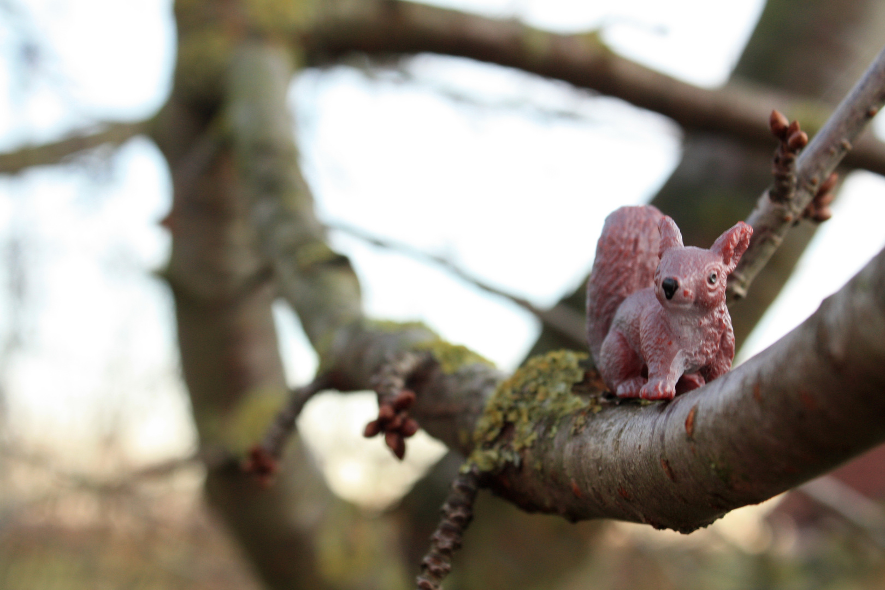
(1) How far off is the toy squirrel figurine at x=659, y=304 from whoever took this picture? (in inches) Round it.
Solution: The camera sees the toy squirrel figurine at x=659, y=304 at a depth of 6 in.
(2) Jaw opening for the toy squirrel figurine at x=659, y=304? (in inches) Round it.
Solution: The toy squirrel figurine at x=659, y=304 has a width of 1 in.
